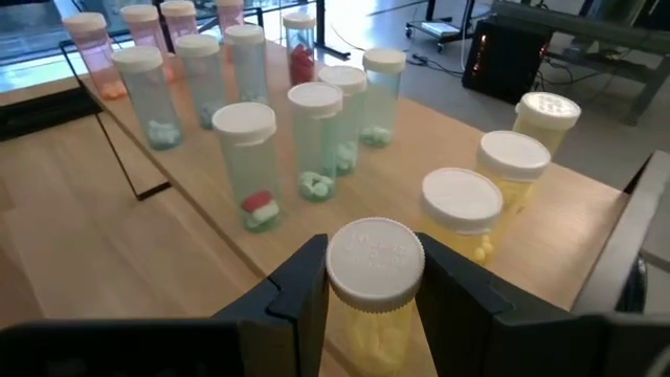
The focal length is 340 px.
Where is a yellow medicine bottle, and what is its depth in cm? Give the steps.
Position in the image: (513, 156)
Edges: (477, 148), (532, 183)
Span in pixels = √((532 − 477)² + (183 − 148)²) = 65 px
True span ≈ 2.4 cm
Depth = focal length × true span / span in pixels = 340 × 2.4 / 65 = 12.6 cm
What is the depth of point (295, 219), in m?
0.186
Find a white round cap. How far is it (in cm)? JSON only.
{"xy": [375, 258], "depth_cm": 9.0}
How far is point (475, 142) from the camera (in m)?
0.248
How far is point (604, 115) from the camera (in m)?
2.366
